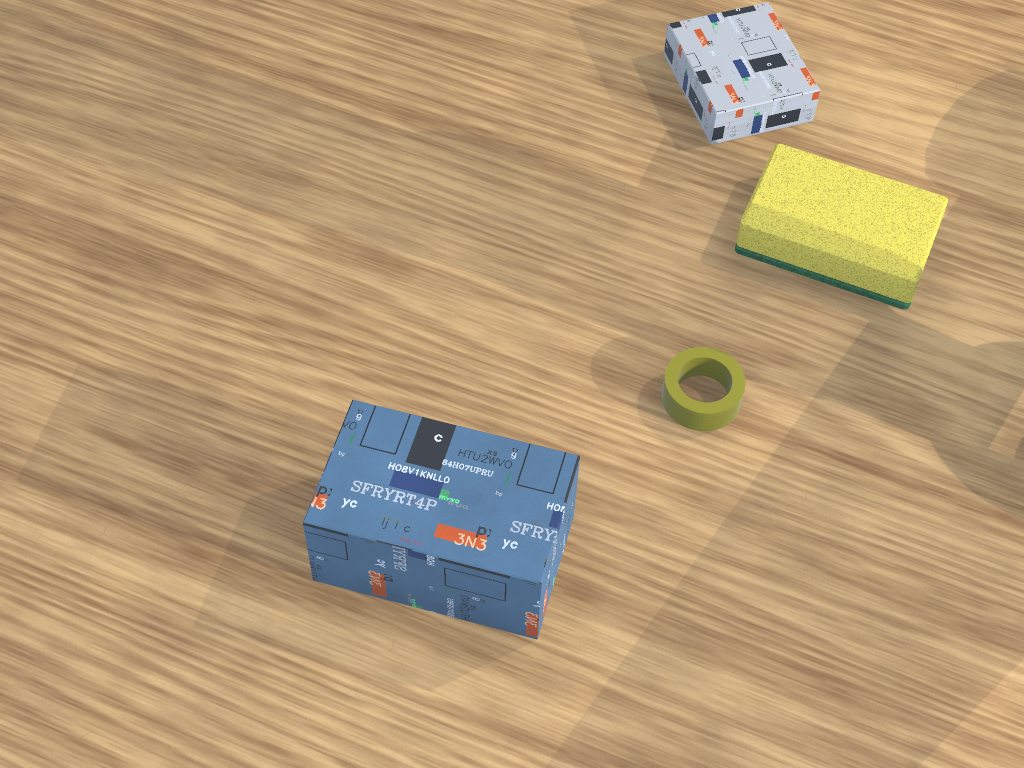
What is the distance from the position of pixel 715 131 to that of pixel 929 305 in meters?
0.182

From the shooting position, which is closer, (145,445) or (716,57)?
(145,445)

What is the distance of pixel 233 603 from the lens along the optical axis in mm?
881

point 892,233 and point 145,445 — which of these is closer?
point 145,445

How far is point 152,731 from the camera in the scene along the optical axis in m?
0.839

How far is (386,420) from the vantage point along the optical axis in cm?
87.1

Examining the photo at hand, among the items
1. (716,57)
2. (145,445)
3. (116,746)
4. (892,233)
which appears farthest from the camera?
(716,57)

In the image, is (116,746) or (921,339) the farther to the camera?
(921,339)

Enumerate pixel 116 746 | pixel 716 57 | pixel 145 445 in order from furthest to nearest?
pixel 716 57, pixel 145 445, pixel 116 746

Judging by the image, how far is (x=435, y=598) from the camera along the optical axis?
34.08 inches

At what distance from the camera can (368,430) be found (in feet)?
2.846

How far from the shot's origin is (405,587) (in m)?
0.865

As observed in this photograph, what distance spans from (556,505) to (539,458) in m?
0.030

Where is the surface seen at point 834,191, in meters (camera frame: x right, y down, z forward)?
(0.202, -0.120, 1.015)

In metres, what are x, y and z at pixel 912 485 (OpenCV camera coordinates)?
(0.230, 0.058, 0.932)

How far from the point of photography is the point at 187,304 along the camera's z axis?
39.16 inches

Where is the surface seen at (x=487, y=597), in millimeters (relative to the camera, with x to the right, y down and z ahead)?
(-13, 111, 848)

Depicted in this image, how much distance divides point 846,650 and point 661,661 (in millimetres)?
100

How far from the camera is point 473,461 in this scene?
2.814ft

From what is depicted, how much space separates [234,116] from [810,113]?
1.261 feet

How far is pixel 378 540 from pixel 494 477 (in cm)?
7.0

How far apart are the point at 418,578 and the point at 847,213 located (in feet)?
1.195

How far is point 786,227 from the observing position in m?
0.998
